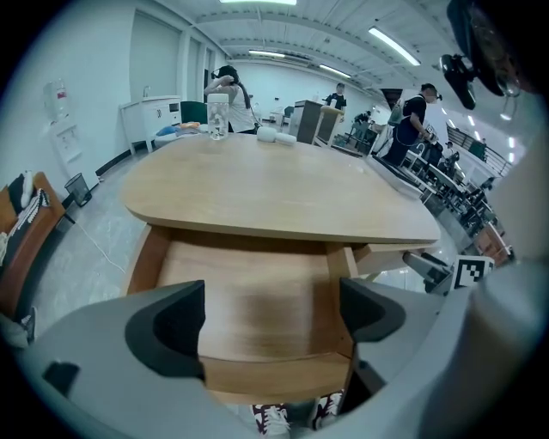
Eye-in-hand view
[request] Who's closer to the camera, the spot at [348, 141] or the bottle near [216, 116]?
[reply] the bottle near [216, 116]
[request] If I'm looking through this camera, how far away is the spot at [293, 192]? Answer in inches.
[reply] approx. 8 inches
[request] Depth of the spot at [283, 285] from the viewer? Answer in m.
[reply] approx. 0.21 metres
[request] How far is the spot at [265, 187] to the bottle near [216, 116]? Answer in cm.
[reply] approx. 34 centimetres
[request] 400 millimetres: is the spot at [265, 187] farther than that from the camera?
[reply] no
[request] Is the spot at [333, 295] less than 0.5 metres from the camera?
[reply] yes
